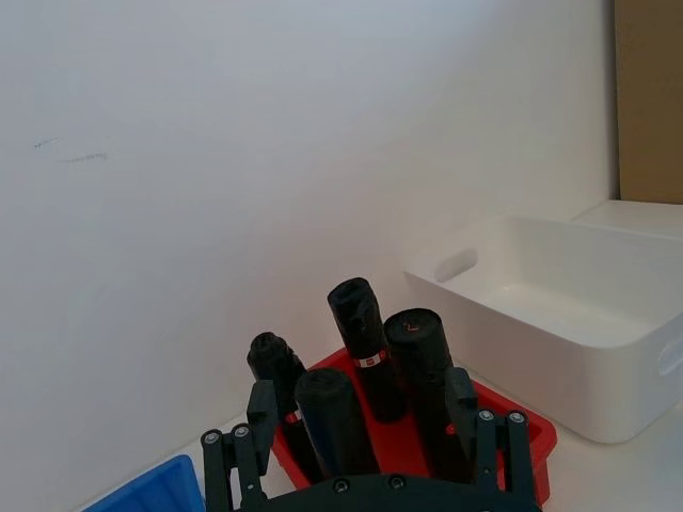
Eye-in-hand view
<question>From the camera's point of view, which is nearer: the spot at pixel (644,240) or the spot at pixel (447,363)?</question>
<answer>spot at pixel (447,363)</answer>
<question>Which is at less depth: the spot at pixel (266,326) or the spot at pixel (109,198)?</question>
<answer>spot at pixel (109,198)</answer>
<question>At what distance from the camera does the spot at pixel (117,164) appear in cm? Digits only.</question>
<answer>42.5</answer>
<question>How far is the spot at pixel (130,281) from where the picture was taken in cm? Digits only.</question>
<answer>44.7</answer>
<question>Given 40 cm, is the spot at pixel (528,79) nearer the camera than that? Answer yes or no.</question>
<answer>No</answer>
